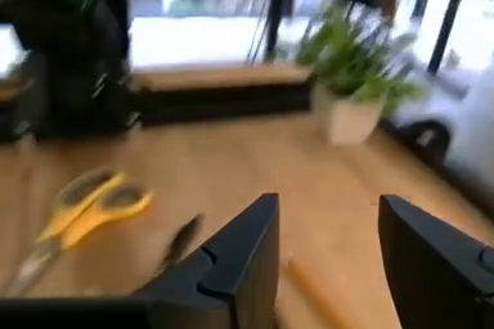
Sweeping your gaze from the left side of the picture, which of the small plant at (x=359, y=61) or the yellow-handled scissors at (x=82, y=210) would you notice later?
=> the small plant
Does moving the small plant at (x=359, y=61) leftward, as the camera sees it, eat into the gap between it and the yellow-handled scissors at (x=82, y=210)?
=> yes
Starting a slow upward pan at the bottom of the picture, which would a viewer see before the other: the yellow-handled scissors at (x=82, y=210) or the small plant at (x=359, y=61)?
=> the yellow-handled scissors
